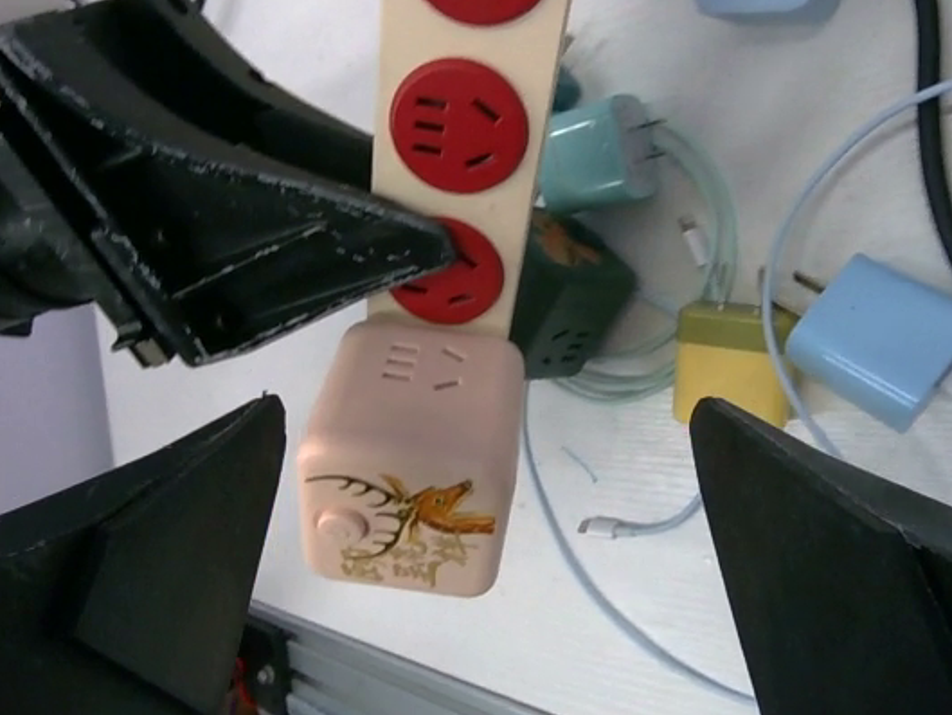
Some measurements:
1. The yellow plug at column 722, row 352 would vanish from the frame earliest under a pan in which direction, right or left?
left
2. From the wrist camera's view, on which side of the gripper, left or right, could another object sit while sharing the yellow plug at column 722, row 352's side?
right
